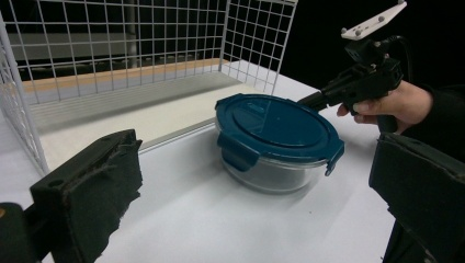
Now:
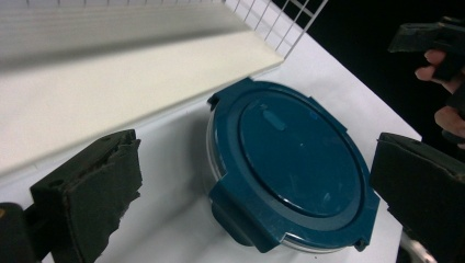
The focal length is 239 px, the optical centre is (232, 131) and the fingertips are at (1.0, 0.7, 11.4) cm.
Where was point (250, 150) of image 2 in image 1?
[242, 122]
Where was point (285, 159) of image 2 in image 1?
[267, 124]
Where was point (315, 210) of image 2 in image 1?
[290, 143]
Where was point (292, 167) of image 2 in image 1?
[272, 127]
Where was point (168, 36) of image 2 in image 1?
[182, 94]
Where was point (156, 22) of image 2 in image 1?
[172, 88]
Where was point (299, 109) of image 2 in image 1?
[273, 103]
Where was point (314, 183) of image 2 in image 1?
[289, 133]
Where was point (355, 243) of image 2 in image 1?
[326, 160]
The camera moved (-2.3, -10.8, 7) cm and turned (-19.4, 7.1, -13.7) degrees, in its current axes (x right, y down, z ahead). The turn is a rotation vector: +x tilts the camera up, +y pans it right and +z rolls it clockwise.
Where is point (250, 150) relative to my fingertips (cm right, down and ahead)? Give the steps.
Same point in image 1: (242, 122)
Lens distortion: small
With the camera's turn undone = (242, 122) rotated by (19.4, -7.1, 13.7) degrees = (224, 36)
Disparity in y = 36 − 150 = -114 px
Pixels from centre = 36 − 131 = -95 px
Depth = (focal length × move down − pixels from centre × move ahead) ÷ disparity = (239 × (-10.8) − (-95) × 7) ÷ (-114) = (-2581.2 − (-665)) ÷ (-114) = -1916.2 ÷ (-114) = 16.8 cm
Right of the camera = (x − centre x) × depth ÷ focal length = (250 − 232) × 16.8 ÷ 239 = 1.3 cm
Down from the camera = (y − centre y) × depth ÷ focal length = (150 − 131) × 16.8 ÷ 239 = 1.3 cm
Offset = (right, down, depth) − fingertips = (1.3, 1.3, 16.8) − (1.0, 0.7, 11.4) = (0.3, 0.6, 5.4) cm
Between the fingers? no
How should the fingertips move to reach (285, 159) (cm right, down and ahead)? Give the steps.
Same point in image 1: (267, 124)
Lens distortion: small
With the camera's turn undone = (267, 124) rotated by (19.4, -7.1, 13.7) degrees = (249, 46)
Disparity in y = 46 − 159 = -113 px
Pixels from centre = 46 − 131 = -85 px
Depth = (focal length × move down − pixels from centre × move ahead) ÷ disparity = (239 × (-10.8) − (-85) × 7) ÷ (-113) = (-2581.2 − (-595)) ÷ (-113) = -1986.2 ÷ (-113) = 17.6 cm
Right of the camera = (x − centre x) × depth ÷ focal length = (285 − 232) × 17.6 ÷ 239 = 3.9 cm
Down from the camera = (y − centre y) × depth ÷ focal length = (159 − 131) × 17.6 ÷ 239 = 2.1 cm
Offset = (right, down, depth) − fingertips = (3.9, 2.1, 17.6) − (1.0, 0.7, 11.4) = (2.9, 1.4, 6.2) cm
Between the fingers? no
